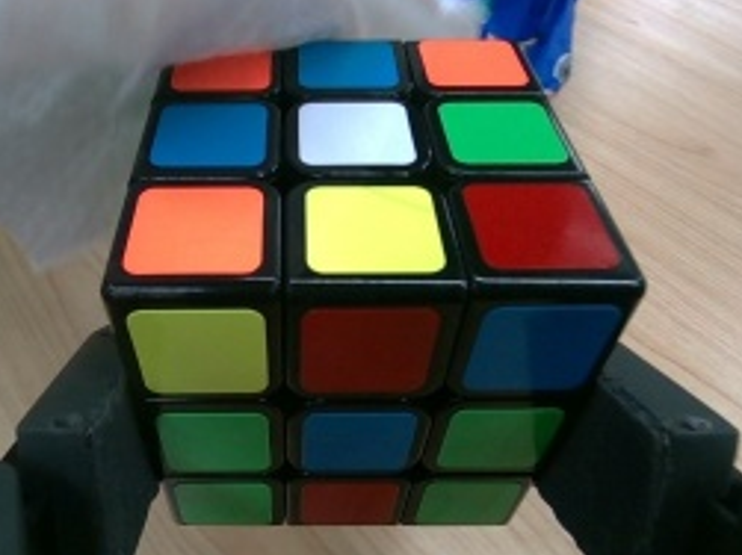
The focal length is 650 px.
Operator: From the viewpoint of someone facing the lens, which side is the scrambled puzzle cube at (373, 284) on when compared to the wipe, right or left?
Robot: left
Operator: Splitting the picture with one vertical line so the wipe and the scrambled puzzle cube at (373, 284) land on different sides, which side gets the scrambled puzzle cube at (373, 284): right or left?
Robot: right
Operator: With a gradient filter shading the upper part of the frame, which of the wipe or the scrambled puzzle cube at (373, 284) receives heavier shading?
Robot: the wipe
